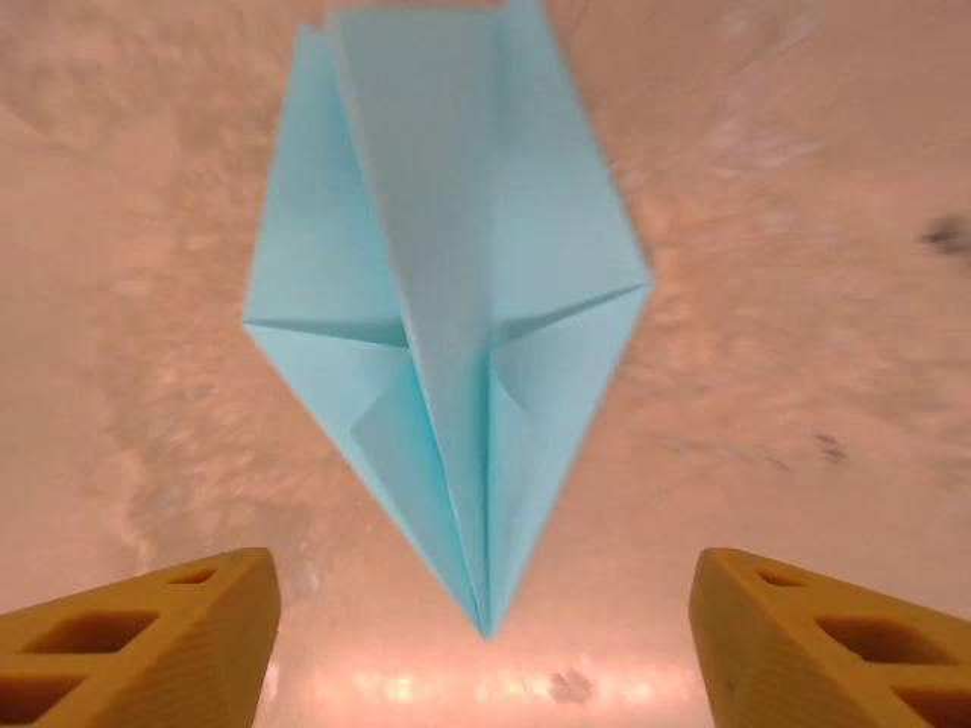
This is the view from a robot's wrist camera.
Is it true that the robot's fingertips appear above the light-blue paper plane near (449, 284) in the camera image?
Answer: No.
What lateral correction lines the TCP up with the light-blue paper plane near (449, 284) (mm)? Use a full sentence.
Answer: Laterally, the light-blue paper plane near (449, 284) lies away from the gripper tips by 12 mm left.
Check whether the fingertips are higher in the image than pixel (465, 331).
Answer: No.
